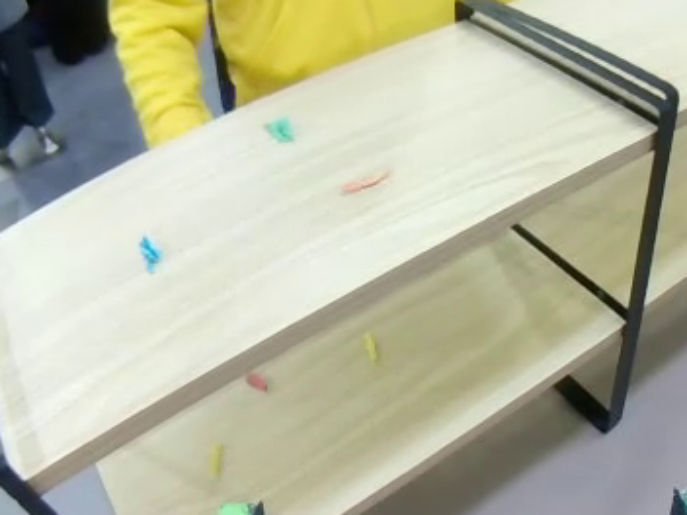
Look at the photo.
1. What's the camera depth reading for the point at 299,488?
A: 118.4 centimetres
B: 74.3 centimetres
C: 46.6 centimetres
C
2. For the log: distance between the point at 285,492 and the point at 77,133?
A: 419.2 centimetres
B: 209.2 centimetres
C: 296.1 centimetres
C
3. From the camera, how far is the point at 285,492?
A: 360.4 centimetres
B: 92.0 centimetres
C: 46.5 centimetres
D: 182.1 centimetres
C
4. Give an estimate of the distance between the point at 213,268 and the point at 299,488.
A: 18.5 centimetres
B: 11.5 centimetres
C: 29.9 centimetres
A
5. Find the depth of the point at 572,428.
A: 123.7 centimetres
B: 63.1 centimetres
B
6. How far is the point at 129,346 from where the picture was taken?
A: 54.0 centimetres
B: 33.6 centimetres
B
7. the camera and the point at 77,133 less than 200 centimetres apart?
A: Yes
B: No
B
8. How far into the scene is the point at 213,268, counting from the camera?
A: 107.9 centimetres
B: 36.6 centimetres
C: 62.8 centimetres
B
